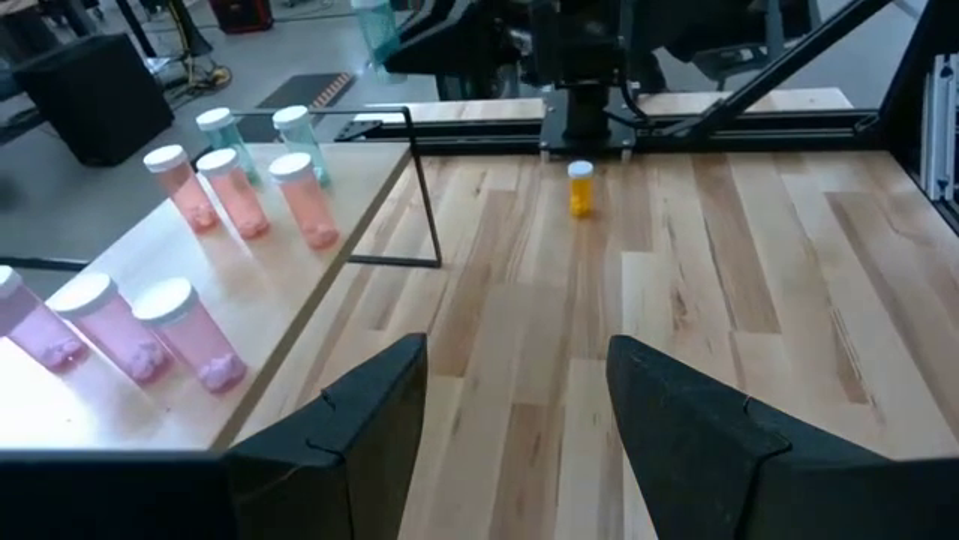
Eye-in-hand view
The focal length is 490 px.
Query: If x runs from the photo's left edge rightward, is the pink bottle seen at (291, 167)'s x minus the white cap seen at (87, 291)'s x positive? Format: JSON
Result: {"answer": "yes"}
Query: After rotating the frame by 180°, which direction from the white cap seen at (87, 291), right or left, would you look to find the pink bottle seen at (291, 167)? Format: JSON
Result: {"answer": "left"}
